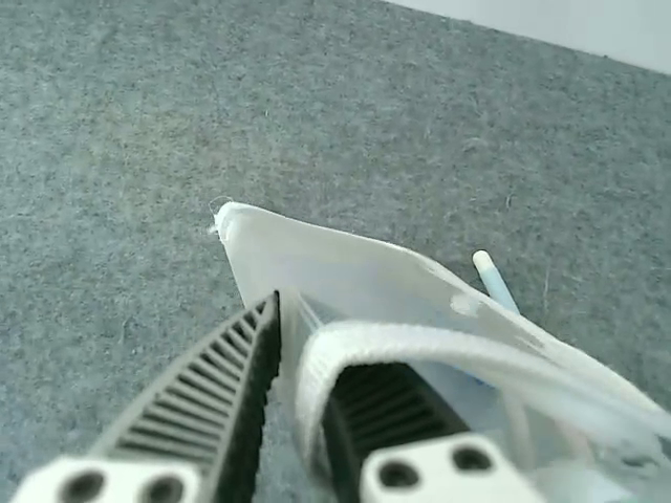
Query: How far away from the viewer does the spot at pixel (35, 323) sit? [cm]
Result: Approximately 27.2 centimeters.
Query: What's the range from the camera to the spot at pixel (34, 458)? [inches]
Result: Its depth is about 9.6 inches.
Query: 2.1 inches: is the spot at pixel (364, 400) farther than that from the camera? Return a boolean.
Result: True
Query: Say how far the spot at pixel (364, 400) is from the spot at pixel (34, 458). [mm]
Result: About 230 millimeters apart.
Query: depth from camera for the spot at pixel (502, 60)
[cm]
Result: Its depth is about 37.7 centimeters.
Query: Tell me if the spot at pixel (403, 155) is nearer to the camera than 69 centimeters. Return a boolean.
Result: True
